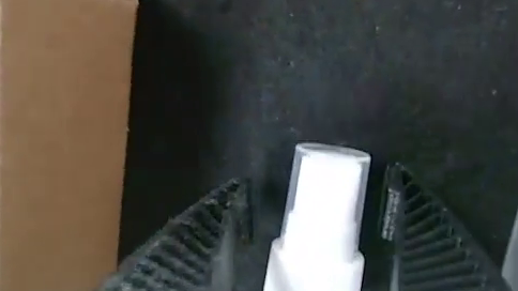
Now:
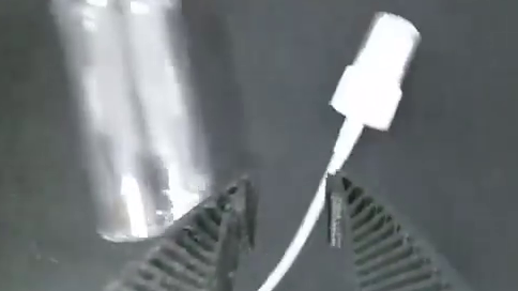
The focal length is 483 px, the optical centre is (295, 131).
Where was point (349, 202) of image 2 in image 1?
on the gripper
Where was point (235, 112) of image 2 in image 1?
out of view
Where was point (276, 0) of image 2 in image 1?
out of view
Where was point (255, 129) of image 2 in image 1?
out of view
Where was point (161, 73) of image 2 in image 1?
out of view
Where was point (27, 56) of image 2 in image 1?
out of view
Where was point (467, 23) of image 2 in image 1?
out of view
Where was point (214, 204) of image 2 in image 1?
on the gripper
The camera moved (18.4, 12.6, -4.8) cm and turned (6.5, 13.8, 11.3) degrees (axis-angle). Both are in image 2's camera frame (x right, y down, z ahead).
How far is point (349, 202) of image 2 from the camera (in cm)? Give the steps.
Match in image 1: it moves with the camera, so can't triangulate
Estimated depth ≈ 11.7 cm
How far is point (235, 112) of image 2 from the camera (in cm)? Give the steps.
Match in image 1: out of view, so can't triangulate
Estimated depth ≈ 19.2 cm
